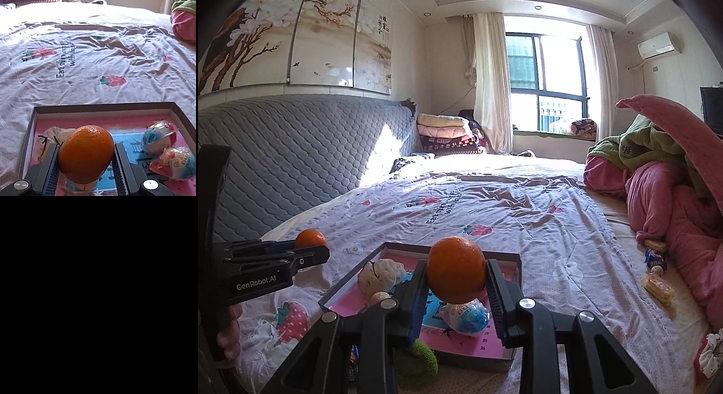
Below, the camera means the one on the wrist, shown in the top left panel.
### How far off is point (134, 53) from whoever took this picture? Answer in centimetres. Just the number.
69.4

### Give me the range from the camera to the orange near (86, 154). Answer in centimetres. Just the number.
10.1

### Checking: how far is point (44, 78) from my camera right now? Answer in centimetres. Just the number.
49.6

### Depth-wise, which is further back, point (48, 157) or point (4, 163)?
point (4, 163)

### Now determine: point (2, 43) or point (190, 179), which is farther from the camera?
point (2, 43)

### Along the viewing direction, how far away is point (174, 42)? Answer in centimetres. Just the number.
80.9

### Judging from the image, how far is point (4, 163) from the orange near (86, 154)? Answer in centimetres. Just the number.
24.1

